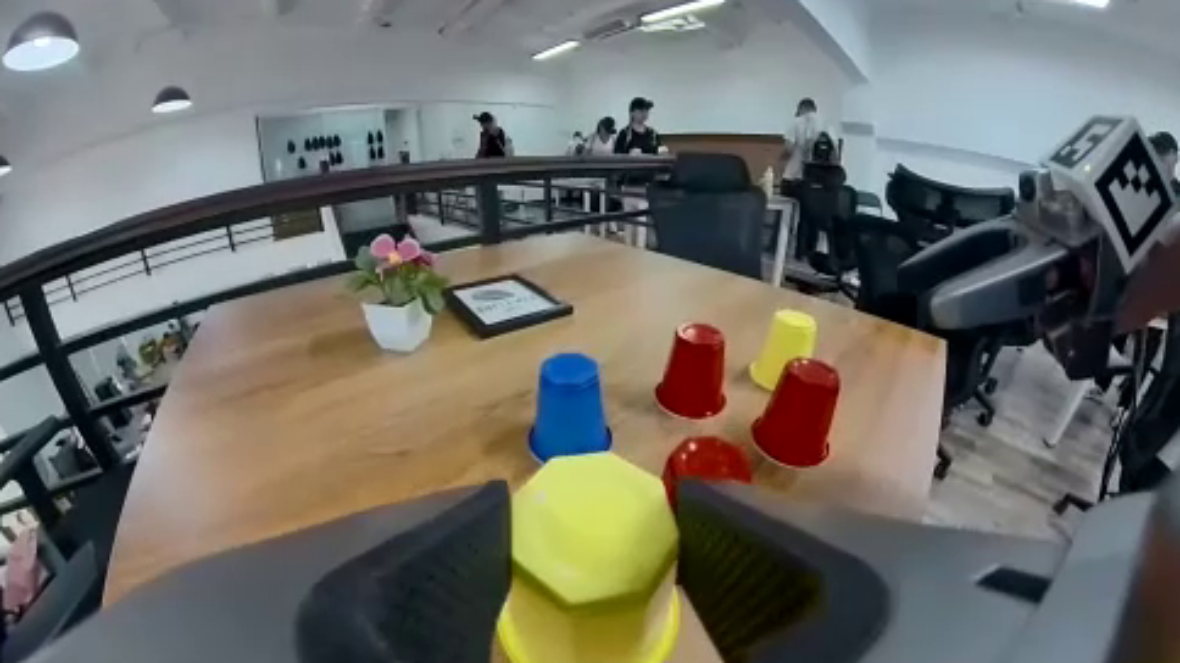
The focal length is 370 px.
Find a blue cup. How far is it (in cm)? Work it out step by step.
Position in the image: (571, 415)
Edges: (538, 410), (600, 399)
Size in the image = sqrt((600 - 538)^2 + (410 - 399)^2) = 63 px
Physical size: about 5.0 cm
Distance from the camera = focal length * physical size / size in the image = 370 * 5.0 / 63 = 29.4 cm
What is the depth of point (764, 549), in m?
0.06
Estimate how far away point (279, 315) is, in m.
0.55
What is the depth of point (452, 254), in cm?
88.9
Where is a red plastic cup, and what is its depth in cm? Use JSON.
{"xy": [708, 459], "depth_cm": 19.7}
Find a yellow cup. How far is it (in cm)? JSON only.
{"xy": [793, 332], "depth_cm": 36.5}
